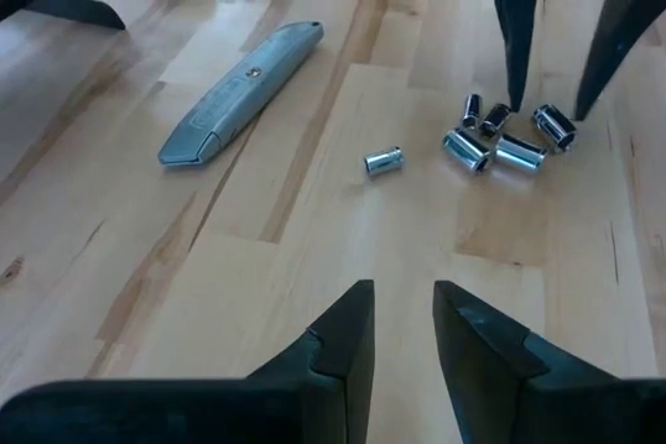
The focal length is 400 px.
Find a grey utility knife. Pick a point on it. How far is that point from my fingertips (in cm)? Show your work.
Where the fingertips would meet: at (405, 296), depth ≈ 11.0 cm
Grey utility knife: at (237, 98), depth ≈ 24.2 cm
Ahead = object depth - fingertip depth = 24.2 - 11.0 = 13.2 cm
Right of the fingertips ≈ -9.0 cm
Down from the fingertips ≈ -9.7 cm
Straight-line distance = sqrt(ahead^2 + right^2 + down^2) = sqrt(13.2^2 + (-9.0)^2 + (-9.7)^2) = 18.7 cm
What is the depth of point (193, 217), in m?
0.216
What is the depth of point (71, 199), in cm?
22.4
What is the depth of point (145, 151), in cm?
24.4
